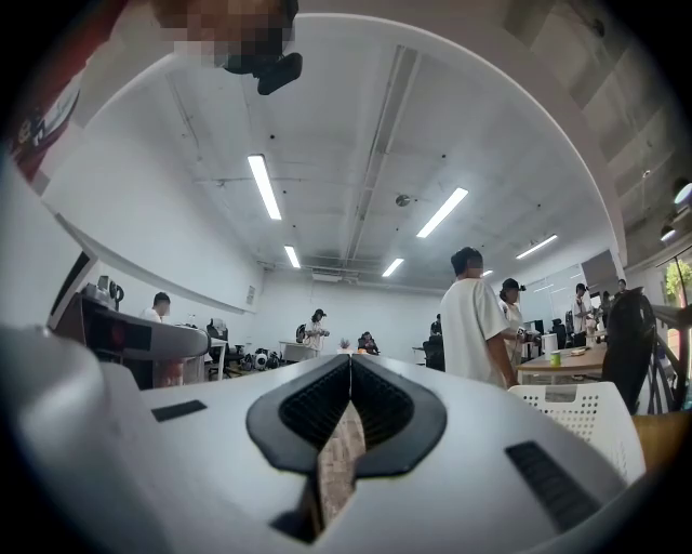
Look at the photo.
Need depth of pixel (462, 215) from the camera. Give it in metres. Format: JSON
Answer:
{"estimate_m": 3.230}
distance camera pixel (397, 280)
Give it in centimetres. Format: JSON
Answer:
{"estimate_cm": 575.4}
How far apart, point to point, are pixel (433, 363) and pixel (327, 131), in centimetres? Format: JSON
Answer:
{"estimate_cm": 397.0}
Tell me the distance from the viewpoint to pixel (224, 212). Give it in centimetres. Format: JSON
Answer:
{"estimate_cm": 297.9}
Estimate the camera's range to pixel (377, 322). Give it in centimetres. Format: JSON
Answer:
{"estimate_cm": 535.1}
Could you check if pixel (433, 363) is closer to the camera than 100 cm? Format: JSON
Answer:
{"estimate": false}
